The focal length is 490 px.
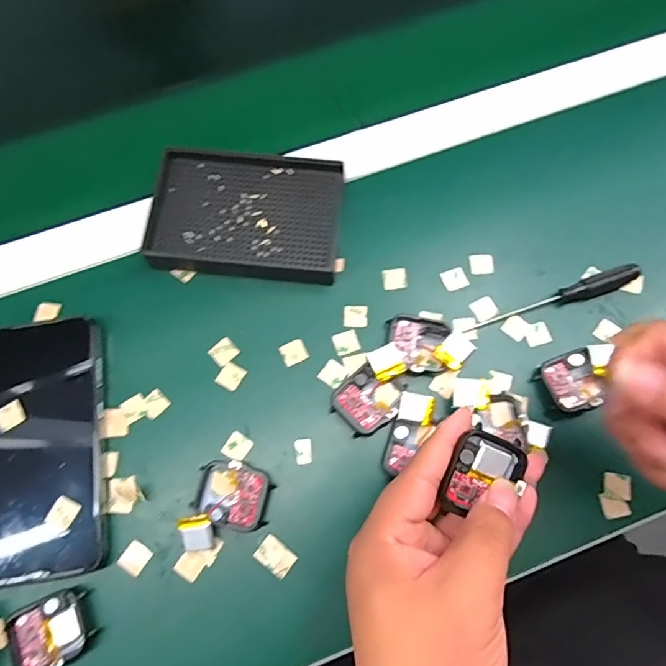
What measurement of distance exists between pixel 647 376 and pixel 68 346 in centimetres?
33.9

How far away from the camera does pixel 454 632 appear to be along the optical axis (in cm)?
19.7

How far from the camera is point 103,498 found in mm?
313

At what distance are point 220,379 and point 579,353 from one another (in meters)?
0.24

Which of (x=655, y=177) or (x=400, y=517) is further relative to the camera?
(x=655, y=177)

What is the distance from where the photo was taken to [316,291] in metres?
0.36

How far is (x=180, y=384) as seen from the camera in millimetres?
339

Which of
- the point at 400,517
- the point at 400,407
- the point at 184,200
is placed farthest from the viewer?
the point at 184,200

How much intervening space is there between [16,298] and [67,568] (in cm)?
19.2

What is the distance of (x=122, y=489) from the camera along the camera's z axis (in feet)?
1.02

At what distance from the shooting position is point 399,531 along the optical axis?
22.7 cm

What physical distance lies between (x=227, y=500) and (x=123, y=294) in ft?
0.54

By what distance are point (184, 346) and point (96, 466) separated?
0.313ft

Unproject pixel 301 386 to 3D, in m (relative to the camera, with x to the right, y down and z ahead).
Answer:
(-0.022, 0.037, 0.338)

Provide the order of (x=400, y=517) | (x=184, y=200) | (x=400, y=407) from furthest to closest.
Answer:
(x=184, y=200)
(x=400, y=407)
(x=400, y=517)

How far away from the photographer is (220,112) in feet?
1.55

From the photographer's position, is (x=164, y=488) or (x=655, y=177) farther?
(x=655, y=177)

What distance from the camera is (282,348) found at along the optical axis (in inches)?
13.58

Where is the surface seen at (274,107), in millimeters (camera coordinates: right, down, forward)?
(-57, -219, 478)

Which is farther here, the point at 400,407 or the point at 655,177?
the point at 655,177

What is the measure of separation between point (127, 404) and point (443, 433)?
21.3cm

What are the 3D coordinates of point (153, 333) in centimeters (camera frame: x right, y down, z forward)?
(-12.8, 0.1, 34.9)

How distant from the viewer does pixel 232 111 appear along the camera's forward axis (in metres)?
0.47
